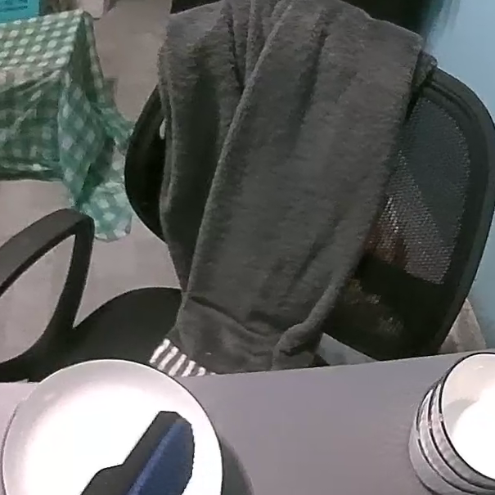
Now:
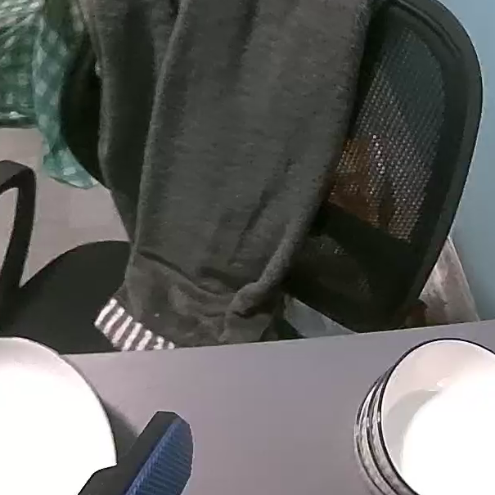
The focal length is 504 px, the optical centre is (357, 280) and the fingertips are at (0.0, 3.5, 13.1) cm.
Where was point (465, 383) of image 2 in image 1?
out of view
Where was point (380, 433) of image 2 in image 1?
[443, 431]
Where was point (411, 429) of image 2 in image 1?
[455, 430]
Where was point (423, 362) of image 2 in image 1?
[466, 372]
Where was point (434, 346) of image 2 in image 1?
[475, 359]
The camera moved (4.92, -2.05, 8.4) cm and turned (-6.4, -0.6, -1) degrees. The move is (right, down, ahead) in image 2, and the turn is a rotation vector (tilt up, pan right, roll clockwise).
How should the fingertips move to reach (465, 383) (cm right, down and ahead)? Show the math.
In image 1: out of view, so can't triangulate
Depth ≈ 34.3 cm
Right of the camera ≈ 7.6 cm
Down from the camera ≈ 7.2 cm
From the fingertips = (right, down, depth) − fingertips = (7.6, 7.2, 34.3) − (0.0, 3.5, 13.1) = (7.6, 3.7, 21.2) cm
Would closing now pinch that exact spot? no
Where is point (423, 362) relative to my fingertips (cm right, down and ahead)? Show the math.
In image 1: (466, 372)
Lens distortion: too large to triangulate
Depth ≈ 32.8 cm
Right of the camera = (x − centre x) × depth / focal length = (423 − 357) × 32.8 / 504 = 4.3 cm
Down from the camera = (y − centre y) × depth / focal length = (362 − 280) × 32.8 / 504 = 5.3 cm
From the fingertips = (right, down, depth) − fingertips = (4.3, 5.3, 32.8) − (0.0, 3.5, 13.1) = (4.3, 1.8, 19.7) cm
Would closing now pinch that exact spot? no
